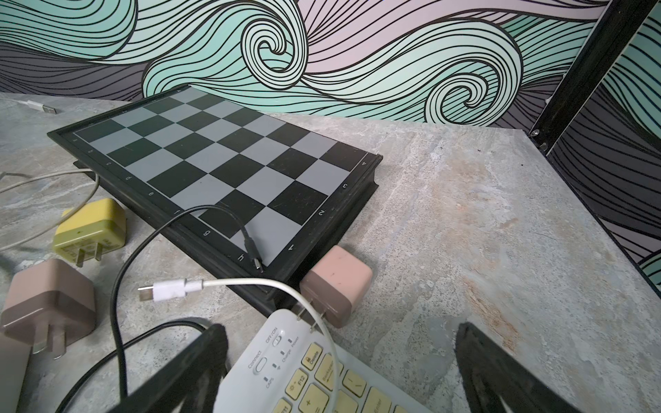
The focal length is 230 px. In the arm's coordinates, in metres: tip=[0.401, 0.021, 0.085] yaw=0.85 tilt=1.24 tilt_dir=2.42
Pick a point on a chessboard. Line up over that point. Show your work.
Chessboard: pixel (180, 151)
Where the gripper would land: (336, 378)
Gap right in the image: about -0.176 m
Gap up in the image: about 0.185 m
Image right, in the arm's axes = (cos(yaw), sin(yaw)) = (cos(0.85), sin(0.85)) = (0.660, 0.751)
Image up, in the arm's axes = (-sin(yaw), cos(yaw)) = (-0.751, 0.660)
Move = gap right * image right + gap up * image up = -0.176 * (0.660, 0.751) + 0.185 * (-0.751, 0.660) = (-0.255, -0.010) m
Target = tip + move = (0.401, 0.021) + (-0.255, -0.010) = (0.146, 0.011) m
Length of the move = sqrt((-0.255)^2 + (-0.010)^2) = 0.255 m
Already lined up (within 0.02 m)? 0.255 >= 0.02, so no
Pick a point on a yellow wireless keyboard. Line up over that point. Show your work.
Yellow wireless keyboard: pixel (279, 379)
Where the gripper would land: (336, 378)
Gap right in the image: about -0.038 m
Gap up in the image: about -0.001 m
Image right, in the arm's axes = (cos(yaw), sin(yaw)) = (cos(0.85), sin(0.85)) = (0.660, 0.751)
Image up, in the arm's axes = (-sin(yaw), cos(yaw)) = (-0.751, 0.660)
Move = gap right * image right + gap up * image up = -0.038 * (0.660, 0.751) + (-0.001) * (-0.751, 0.660) = (-0.024, -0.029) m
Target = tip + move = (0.401, 0.021) + (-0.024, -0.029) = (0.377, -0.008) m
Length of the move = sqrt((-0.024)^2 + (-0.029)^2) = 0.038 m
Already lined up (within 0.02 m)? 0.038 >= 0.02, so no
